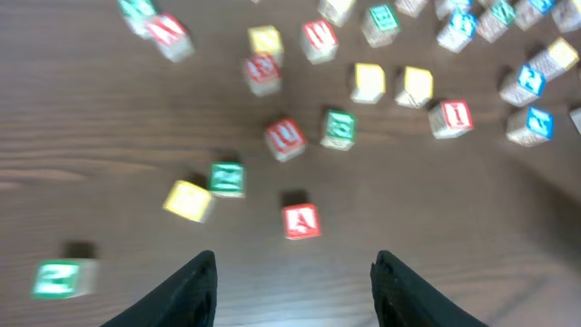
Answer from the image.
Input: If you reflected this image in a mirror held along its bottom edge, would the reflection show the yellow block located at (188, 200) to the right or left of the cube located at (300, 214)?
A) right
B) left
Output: B
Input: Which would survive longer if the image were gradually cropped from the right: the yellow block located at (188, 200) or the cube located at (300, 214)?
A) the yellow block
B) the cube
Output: A
